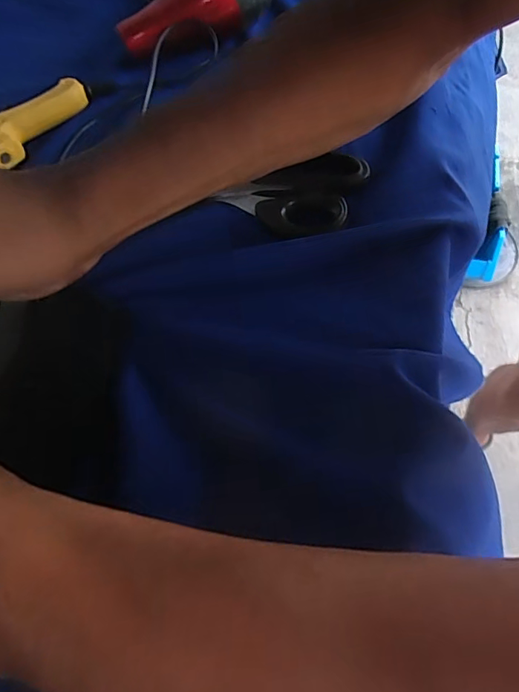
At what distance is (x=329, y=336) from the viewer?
0.277 meters

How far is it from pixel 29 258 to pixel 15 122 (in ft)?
0.879

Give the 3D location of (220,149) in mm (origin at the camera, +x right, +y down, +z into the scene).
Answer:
(-18, -94, 214)

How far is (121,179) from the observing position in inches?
7.95

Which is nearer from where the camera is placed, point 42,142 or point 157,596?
point 157,596

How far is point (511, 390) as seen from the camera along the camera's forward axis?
0.685 meters

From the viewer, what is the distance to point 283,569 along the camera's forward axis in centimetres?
15.2

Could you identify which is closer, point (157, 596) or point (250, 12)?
point (157, 596)

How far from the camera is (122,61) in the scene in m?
0.423

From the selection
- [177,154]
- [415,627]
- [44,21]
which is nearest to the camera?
[415,627]

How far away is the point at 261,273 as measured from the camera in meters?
0.305

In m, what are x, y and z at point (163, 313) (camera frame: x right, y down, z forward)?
(-0.054, -0.025, 0.297)

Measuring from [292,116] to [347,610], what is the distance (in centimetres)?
19.8

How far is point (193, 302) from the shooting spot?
30.2 cm

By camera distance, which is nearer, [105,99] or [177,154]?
[177,154]

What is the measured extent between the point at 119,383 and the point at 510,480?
1.051 m

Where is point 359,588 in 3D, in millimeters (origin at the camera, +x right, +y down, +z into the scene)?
(30, 63, 146)

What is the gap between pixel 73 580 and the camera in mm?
147

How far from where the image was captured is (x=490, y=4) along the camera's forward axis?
0.194 m

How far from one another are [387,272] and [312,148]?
9.6 centimetres

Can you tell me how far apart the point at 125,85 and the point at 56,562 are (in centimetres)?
39.1

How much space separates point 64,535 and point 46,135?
0.352 metres

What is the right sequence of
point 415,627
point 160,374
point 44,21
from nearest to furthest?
point 415,627, point 160,374, point 44,21
